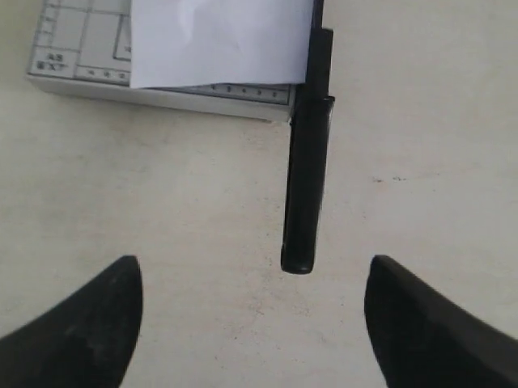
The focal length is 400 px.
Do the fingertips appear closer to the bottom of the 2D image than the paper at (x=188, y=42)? Yes.
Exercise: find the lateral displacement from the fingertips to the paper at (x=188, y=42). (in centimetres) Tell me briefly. Maybe 4.3 cm to the left.
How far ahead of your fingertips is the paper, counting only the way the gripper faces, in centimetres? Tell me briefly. Around 17.8 cm forward.
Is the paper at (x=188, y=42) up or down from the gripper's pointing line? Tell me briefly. Go up.
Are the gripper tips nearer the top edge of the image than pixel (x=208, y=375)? Yes.
